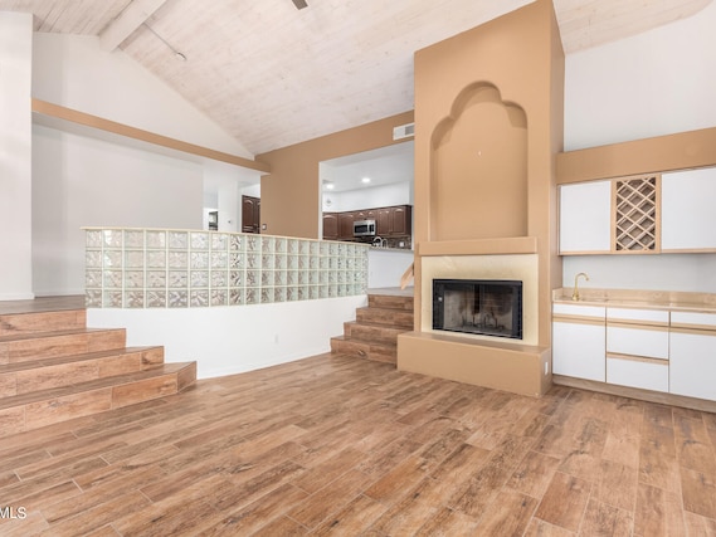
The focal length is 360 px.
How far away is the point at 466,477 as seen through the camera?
2067 mm

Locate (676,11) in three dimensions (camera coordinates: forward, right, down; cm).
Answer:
(369, 308, -250)

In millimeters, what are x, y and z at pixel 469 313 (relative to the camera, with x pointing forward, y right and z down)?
(4200, 1262, 513)

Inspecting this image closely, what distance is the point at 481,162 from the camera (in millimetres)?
4189

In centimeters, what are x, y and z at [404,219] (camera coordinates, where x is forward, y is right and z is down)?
(975, 122, -131)

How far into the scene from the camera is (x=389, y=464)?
2.16 meters

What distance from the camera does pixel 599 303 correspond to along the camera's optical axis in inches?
141

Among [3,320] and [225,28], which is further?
[225,28]

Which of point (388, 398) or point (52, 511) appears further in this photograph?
point (388, 398)

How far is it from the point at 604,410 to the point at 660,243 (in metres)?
1.69

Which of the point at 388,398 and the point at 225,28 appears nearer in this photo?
the point at 388,398

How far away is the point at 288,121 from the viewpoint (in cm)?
647

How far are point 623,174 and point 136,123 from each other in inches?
271

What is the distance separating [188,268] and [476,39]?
3.97 meters

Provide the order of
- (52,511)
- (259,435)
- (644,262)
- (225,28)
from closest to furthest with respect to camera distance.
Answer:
(52,511)
(259,435)
(644,262)
(225,28)

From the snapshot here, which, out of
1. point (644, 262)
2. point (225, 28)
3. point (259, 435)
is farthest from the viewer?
point (225, 28)

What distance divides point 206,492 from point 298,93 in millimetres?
5569

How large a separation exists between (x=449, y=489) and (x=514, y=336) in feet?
7.40

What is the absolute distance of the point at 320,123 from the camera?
21.0 ft

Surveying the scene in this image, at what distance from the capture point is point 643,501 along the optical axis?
6.30ft

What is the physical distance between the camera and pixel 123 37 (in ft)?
17.1

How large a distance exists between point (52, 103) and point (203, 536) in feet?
19.6

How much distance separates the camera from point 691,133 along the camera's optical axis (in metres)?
3.45
